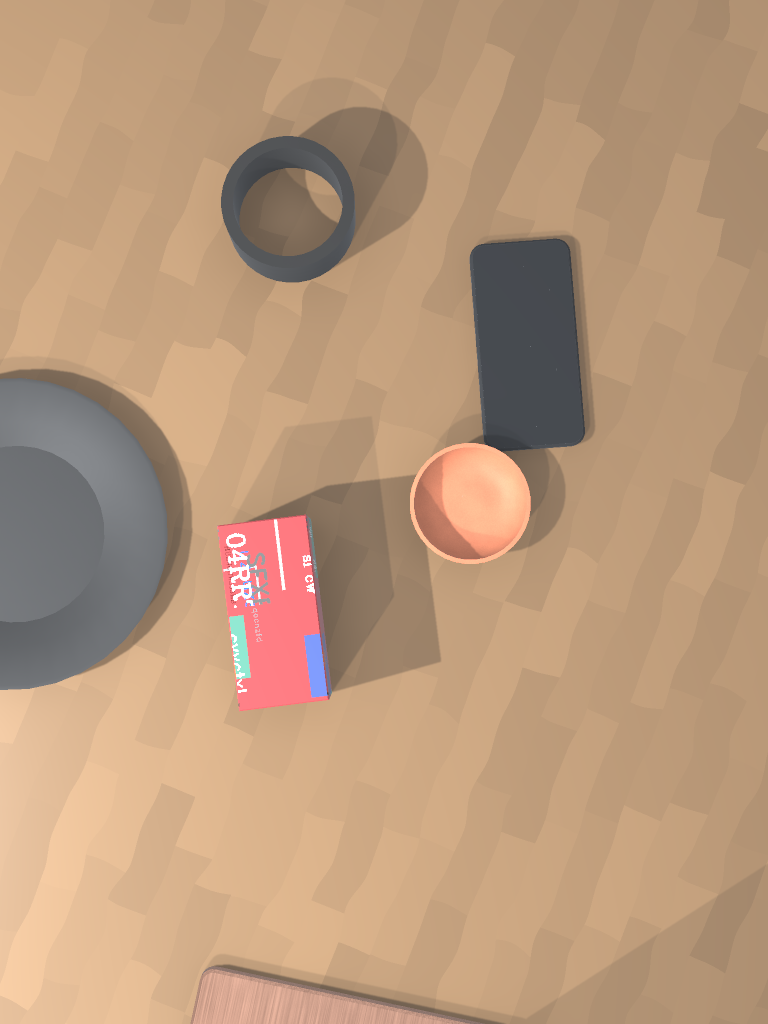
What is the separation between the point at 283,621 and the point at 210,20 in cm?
44.6

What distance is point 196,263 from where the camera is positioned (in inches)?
41.32

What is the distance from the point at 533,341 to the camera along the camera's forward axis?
3.412 ft

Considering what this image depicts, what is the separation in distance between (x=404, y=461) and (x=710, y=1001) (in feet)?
1.442

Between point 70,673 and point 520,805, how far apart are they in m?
0.331

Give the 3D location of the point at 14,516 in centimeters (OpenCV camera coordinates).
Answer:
(-26.4, 0.3, 103.5)

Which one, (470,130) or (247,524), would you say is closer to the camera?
(247,524)

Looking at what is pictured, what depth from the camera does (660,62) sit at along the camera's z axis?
106.0cm

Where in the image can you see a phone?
(527, 345)

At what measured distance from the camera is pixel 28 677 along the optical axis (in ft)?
3.339

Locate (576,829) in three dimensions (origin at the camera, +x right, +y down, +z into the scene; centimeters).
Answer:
(13.7, 22.6, 103.0)

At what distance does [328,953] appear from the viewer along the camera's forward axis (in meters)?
1.025

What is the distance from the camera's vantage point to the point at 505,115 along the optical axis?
1057 millimetres

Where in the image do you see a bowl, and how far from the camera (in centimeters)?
(470, 503), 103.8 centimeters

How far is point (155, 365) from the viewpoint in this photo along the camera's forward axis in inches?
41.16

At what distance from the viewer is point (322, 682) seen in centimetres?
96.4

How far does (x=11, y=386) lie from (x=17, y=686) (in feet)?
0.695
